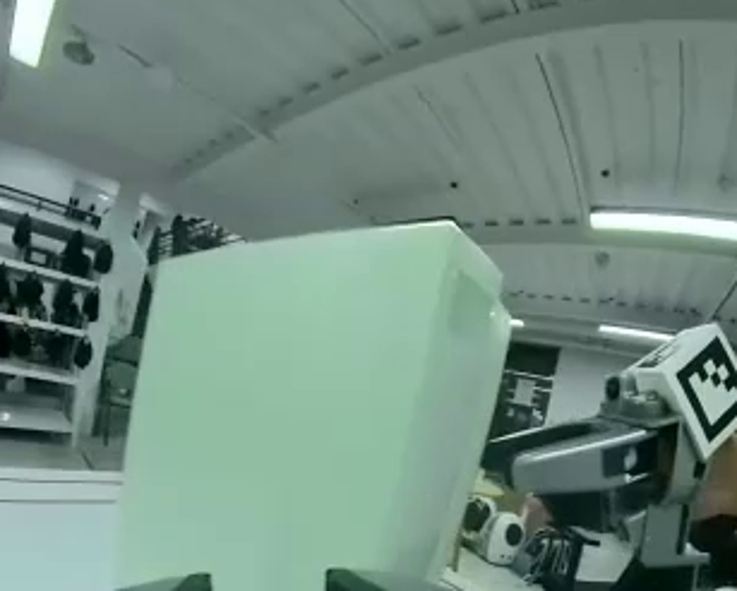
What depth would a depth sensor at the camera report for the surface at (166, 169)?
(1) 15.71 m
(2) 3.43 m
(3) 9.46 m
(4) 5.70 m
=> 2
Tell me if the surface at (363, 111) is nearer to the camera than 3 m.
(1) Yes
(2) No
=> 1
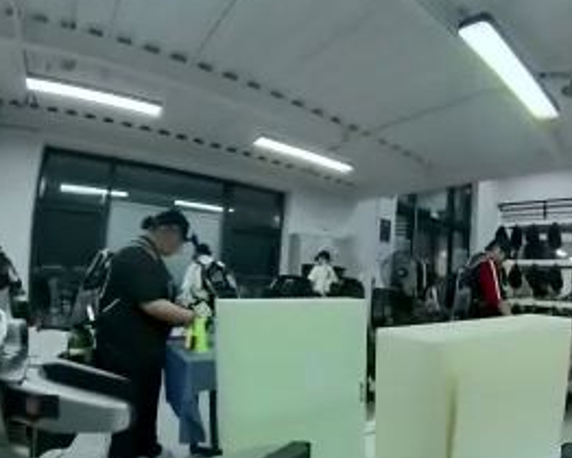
What depth would a depth sensor at the camera report for the surface at (134, 317)?
(1) 0.44 m
(2) 0.89 m
(3) 1.79 m
=> 3
Tell me if the surface at (549, 112) is nearer to the camera than 4 m.
(1) No
(2) Yes
=> 2
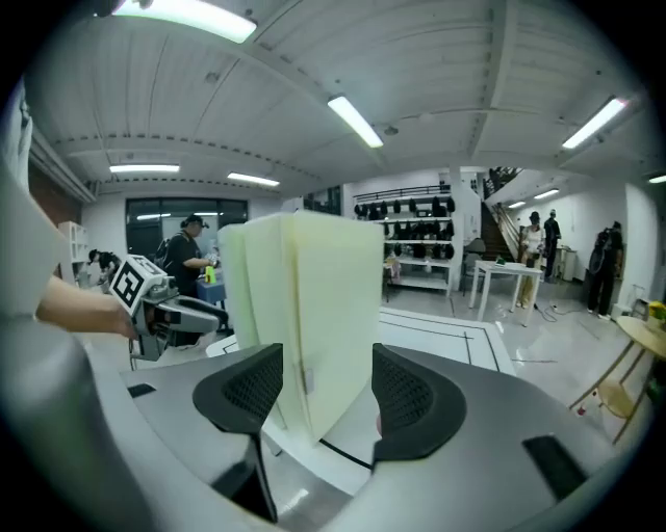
What depth would a depth sensor at the camera report for the surface at (271, 161)?
(1) 2.87 m
(2) 5.44 m
=> 1
Tell me if the surface at (227, 144) is nearer to the camera than 4.9 m.
(1) Yes
(2) No
=> 1
